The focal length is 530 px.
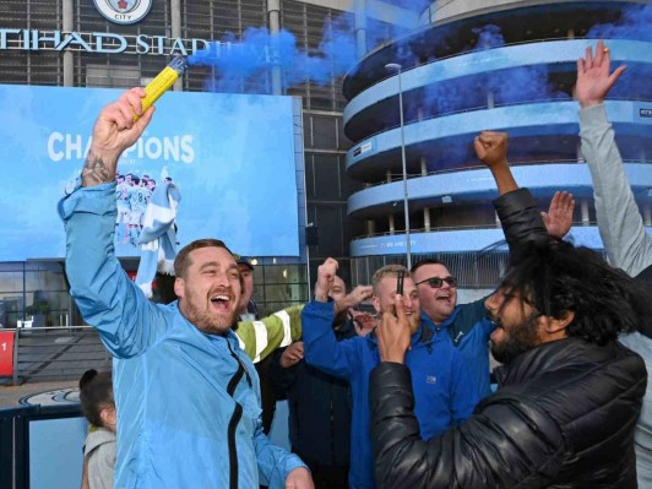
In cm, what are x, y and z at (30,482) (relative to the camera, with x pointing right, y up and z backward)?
(-228, -183, -408)

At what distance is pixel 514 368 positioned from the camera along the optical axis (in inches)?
62.9

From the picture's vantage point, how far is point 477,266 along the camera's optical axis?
1033 inches

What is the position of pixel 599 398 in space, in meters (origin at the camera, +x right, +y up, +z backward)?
(0.75, -0.42, -1.43)

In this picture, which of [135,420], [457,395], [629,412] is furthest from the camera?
[457,395]

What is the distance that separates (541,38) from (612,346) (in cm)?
3332

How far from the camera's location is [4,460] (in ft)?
13.3

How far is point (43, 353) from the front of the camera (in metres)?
15.4

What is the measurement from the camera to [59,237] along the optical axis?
76.0 feet

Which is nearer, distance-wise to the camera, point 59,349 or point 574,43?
point 59,349

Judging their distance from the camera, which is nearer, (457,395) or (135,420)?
(135,420)

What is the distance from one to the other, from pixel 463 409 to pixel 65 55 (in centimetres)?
3120

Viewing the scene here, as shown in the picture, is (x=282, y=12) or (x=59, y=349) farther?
(x=282, y=12)

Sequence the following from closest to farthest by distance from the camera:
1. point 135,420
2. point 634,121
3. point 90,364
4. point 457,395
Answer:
point 135,420 < point 457,395 < point 90,364 < point 634,121

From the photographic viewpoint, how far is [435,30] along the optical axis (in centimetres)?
2857

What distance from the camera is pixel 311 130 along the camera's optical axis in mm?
33266

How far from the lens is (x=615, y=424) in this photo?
144 centimetres

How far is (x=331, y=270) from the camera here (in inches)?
120

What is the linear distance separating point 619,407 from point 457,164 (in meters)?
31.5

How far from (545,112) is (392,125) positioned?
919 centimetres

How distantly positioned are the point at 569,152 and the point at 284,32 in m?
17.2

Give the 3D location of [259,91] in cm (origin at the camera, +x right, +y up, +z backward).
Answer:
(-359, 824, -2832)

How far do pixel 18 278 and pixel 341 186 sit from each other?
18896 mm
